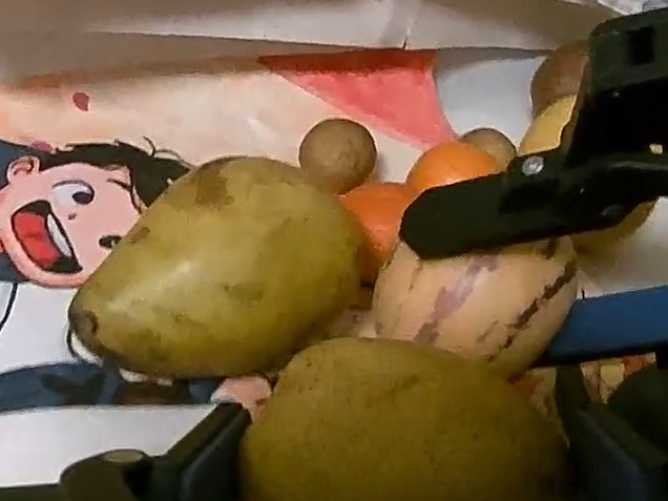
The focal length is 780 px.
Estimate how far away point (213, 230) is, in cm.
17.2
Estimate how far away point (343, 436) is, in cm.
12.1
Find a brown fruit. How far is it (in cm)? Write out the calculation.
Position in the image: (337, 151)
Edges: (305, 136), (371, 173)
Span in pixels = √((371 − 305)² + (173 − 136)²) = 76 px
Real span ≈ 2.7 cm
Depth = focal length × real span ÷ span in pixels = 780 × 2.7 ÷ 76 = 27.7 cm
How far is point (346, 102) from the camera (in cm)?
31.8
